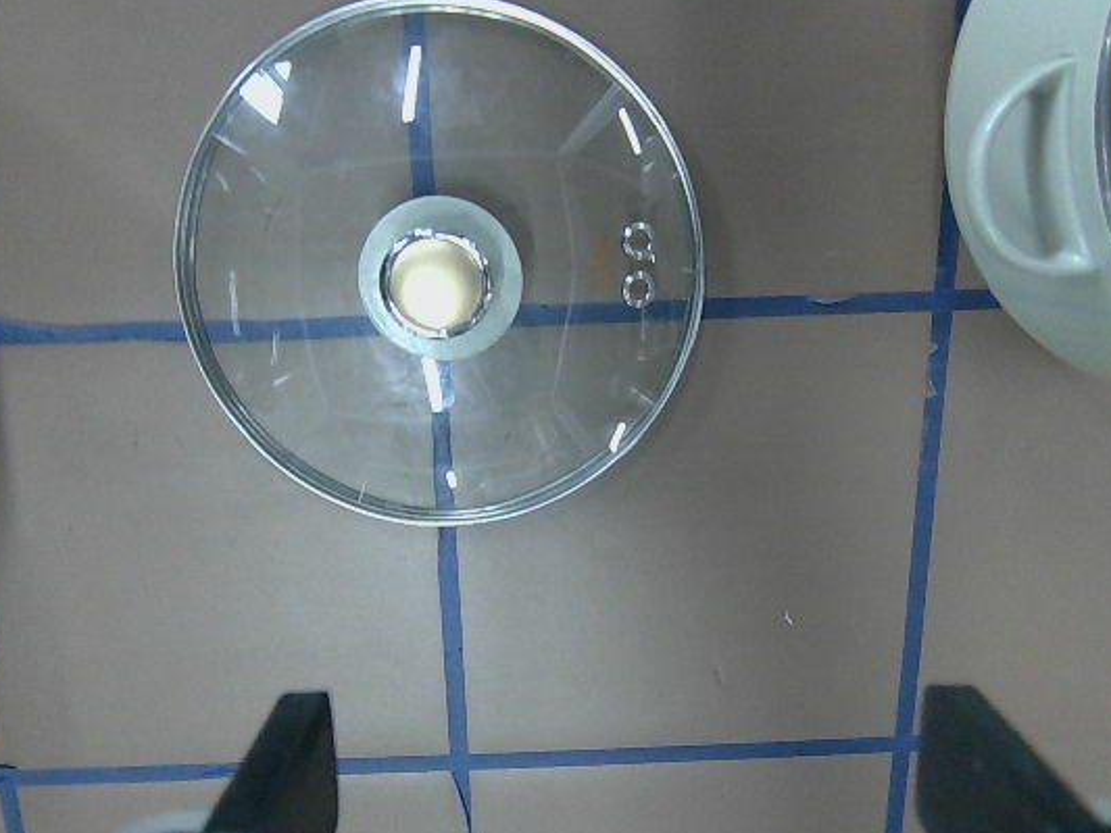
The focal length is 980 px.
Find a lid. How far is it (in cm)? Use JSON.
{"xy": [442, 267], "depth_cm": 37.8}
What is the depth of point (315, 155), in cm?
43.2
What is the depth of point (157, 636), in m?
0.49
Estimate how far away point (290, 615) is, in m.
0.49
